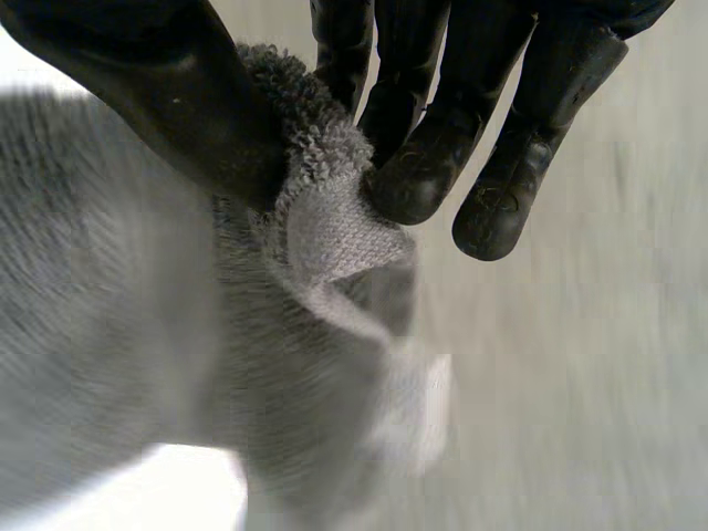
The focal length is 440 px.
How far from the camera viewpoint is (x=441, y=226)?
55.5cm

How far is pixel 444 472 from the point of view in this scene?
603 millimetres

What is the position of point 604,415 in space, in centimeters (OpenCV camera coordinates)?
(34.0, 20.5, 57.7)

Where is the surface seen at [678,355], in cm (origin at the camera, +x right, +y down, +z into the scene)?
(42.6, 12.2, 55.9)

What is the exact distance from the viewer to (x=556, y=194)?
54.0 centimetres

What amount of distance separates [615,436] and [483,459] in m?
0.177

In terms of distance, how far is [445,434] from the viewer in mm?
595

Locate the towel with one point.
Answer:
(322, 221)

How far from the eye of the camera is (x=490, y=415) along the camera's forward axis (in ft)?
1.925

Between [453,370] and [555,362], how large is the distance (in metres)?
0.135

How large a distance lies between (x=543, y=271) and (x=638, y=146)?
18.7 centimetres

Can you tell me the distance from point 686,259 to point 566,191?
17.4 cm

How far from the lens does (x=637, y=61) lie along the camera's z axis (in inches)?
20.15

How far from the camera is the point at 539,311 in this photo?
56.3 cm

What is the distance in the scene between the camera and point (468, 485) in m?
0.603
